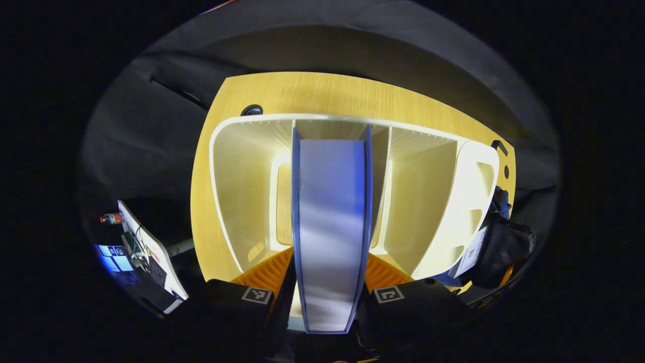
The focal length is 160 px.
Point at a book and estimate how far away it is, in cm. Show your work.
Position in the image: (330, 222)
Opposite edges: (292, 229), (371, 229)
Size in pixels = 371 - 292 = 79 px
Real size ≈ 4.6 cm
Depth = focal length · real size / size in pixels = 160 · 4.6 / 79 = 9.3 cm
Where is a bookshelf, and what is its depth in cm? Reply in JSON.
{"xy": [242, 191], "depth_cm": 18.8}
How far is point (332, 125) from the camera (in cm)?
12.8
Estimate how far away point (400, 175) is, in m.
0.262
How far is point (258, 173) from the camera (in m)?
0.235
